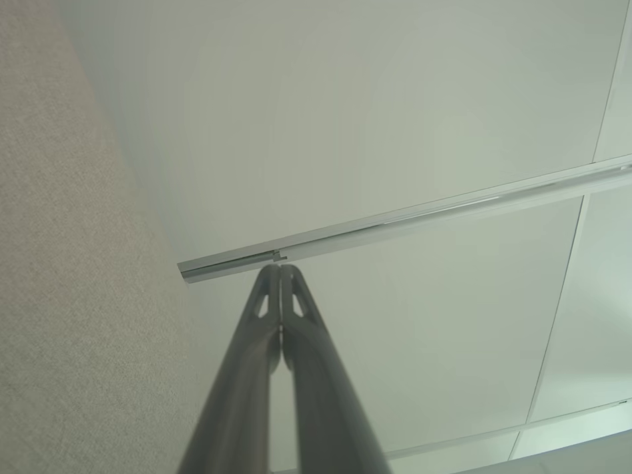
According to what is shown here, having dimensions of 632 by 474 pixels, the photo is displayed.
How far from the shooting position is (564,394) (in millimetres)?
1292

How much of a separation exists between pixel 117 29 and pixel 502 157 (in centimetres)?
80.8

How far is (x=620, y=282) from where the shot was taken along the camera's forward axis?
3.385 ft

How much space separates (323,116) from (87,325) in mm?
571

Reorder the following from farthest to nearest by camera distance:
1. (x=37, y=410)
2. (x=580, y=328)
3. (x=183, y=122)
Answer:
(x=580, y=328) > (x=183, y=122) > (x=37, y=410)

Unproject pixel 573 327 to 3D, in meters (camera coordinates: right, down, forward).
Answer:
(0.835, 0.295, 1.097)

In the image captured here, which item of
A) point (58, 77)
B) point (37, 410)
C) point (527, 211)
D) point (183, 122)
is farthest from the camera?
point (527, 211)

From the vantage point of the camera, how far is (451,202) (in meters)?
0.80

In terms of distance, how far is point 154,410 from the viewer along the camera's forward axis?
0.872ft

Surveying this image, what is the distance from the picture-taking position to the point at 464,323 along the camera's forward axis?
3.287ft

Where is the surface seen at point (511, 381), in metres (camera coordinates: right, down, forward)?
(0.687, 0.510, 1.172)

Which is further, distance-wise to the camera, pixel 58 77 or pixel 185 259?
pixel 185 259

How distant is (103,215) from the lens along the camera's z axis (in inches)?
10.43

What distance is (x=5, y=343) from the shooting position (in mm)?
148

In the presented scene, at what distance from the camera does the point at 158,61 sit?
0.56 meters

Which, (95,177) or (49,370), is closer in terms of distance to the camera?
(49,370)

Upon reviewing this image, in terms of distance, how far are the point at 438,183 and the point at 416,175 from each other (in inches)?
2.35

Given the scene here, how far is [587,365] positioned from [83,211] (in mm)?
1604

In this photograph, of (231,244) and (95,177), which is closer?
(95,177)

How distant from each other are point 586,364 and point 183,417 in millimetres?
1458

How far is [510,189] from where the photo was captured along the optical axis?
2.636 feet

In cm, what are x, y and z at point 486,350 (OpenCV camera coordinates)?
(54.6, 36.4, 107.4)

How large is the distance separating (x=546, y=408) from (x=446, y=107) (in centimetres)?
130.5
